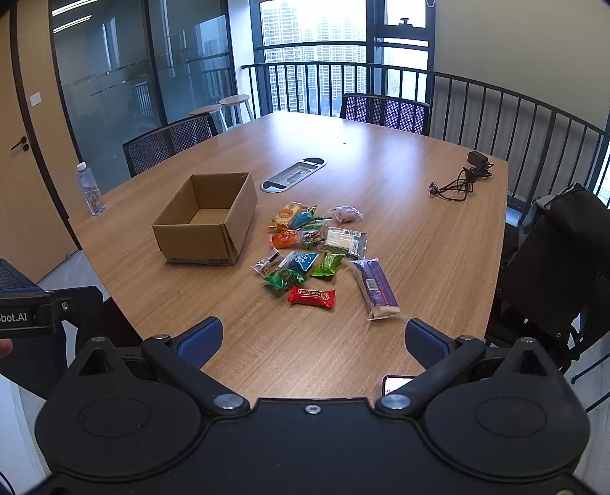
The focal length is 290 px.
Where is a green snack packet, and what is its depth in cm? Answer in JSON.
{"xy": [282, 279], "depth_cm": 45.1}
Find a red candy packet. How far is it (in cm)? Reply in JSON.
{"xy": [297, 296], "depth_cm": 44.6}
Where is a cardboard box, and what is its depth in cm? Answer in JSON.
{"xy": [202, 225], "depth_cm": 46.0}
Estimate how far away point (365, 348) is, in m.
0.39
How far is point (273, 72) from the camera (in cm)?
221.4
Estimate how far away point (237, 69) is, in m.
2.33
